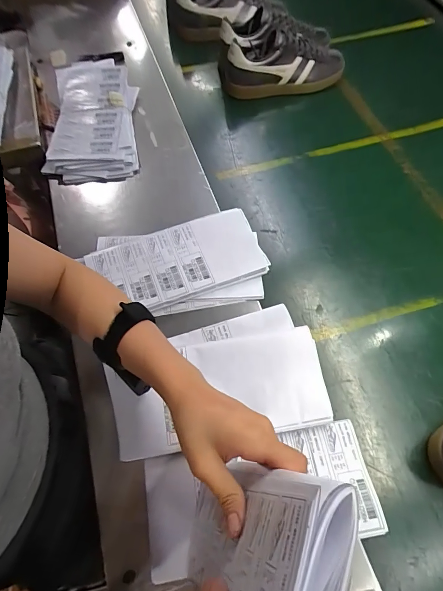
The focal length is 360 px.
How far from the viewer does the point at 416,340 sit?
52.1 cm

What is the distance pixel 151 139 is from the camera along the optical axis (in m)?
0.681

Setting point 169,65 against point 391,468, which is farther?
point 169,65

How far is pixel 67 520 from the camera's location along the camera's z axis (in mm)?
404

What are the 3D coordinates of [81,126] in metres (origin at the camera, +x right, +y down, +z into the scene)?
(-0.259, -0.314, 0.660)

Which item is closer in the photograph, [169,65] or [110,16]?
[169,65]

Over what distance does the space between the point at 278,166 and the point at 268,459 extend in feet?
1.859

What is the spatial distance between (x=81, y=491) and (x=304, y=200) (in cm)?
54.9

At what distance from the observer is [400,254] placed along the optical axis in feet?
1.955

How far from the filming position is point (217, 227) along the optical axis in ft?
1.823

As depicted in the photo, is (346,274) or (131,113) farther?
(131,113)

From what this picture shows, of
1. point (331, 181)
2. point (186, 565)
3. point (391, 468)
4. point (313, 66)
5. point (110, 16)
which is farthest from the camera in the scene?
point (110, 16)

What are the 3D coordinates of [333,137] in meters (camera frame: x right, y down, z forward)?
(0.260, -0.367, 0.830)

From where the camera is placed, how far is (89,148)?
63.2 centimetres

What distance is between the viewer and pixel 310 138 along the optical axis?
2.775ft

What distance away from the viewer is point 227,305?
51.6 cm

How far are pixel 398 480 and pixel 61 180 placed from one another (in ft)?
2.256

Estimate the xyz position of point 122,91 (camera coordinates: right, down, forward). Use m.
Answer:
(-0.195, -0.401, 0.701)

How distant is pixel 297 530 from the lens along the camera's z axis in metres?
0.188

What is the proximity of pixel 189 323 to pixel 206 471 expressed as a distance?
246mm

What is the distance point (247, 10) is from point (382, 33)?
34.5 cm

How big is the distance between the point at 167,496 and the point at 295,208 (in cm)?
47.9

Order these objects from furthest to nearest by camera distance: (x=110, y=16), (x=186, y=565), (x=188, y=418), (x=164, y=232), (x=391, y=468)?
1. (x=110, y=16)
2. (x=164, y=232)
3. (x=391, y=468)
4. (x=186, y=565)
5. (x=188, y=418)
